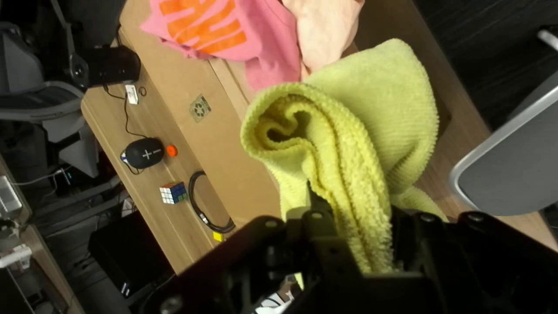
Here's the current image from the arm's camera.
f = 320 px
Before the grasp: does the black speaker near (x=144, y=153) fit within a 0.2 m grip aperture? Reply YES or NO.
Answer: YES.
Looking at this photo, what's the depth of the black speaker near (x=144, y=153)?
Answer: 103 cm from the camera.
